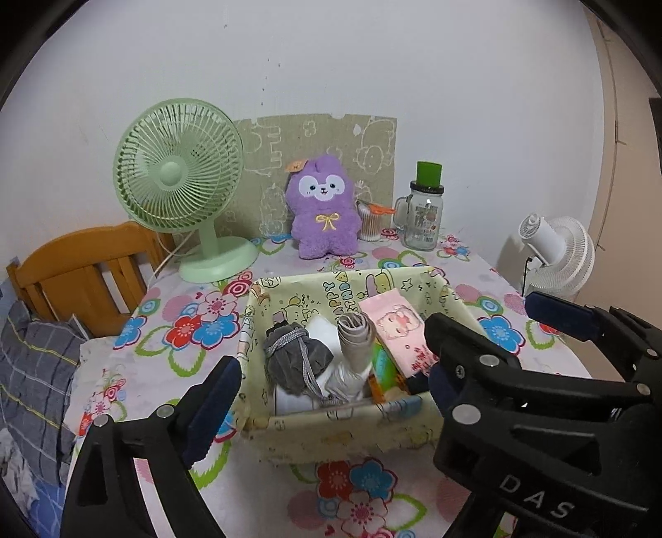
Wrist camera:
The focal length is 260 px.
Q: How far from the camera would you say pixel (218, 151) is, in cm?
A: about 30.0 cm
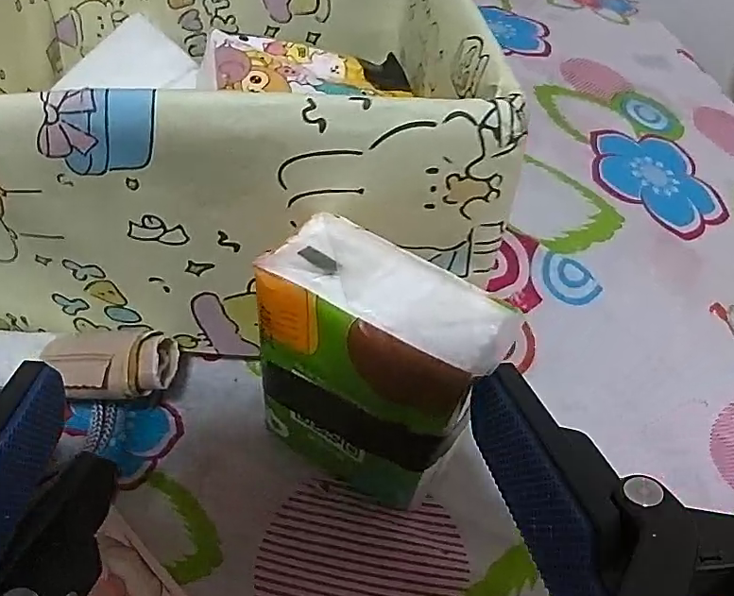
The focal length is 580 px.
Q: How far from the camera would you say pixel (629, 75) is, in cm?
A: about 35.2 cm
